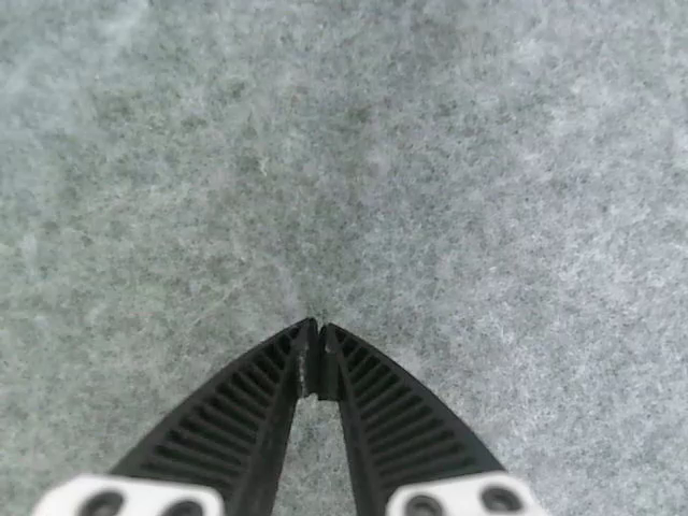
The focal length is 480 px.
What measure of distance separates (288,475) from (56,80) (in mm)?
124

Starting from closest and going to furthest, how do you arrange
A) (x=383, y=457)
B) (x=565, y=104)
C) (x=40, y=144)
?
(x=383, y=457) < (x=40, y=144) < (x=565, y=104)

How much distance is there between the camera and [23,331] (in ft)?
0.419

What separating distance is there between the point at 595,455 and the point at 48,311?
0.164m

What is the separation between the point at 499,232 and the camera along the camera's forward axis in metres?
0.146

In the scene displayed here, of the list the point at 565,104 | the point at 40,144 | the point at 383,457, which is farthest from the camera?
the point at 565,104

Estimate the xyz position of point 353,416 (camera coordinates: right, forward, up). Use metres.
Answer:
(0.000, 0.095, -0.031)

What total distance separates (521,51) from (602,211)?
0.055m

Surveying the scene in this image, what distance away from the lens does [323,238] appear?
138mm

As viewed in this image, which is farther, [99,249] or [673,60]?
[673,60]

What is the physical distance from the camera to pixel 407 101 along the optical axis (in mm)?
141

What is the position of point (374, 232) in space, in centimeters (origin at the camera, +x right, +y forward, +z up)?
(0.6, 14.0, 0.7)

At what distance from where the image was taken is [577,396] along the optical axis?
15.0 centimetres

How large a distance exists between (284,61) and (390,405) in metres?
0.097

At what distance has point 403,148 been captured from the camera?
0.141 meters

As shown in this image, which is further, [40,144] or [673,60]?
[673,60]

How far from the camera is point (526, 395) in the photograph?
148 mm

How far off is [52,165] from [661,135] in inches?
7.04

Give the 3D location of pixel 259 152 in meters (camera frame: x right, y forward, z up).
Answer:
(-0.026, 0.135, 0.030)

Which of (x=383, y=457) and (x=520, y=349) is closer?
(x=383, y=457)

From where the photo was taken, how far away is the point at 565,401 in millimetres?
149

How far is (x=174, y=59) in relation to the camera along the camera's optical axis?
0.432 feet

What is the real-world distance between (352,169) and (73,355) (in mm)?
91
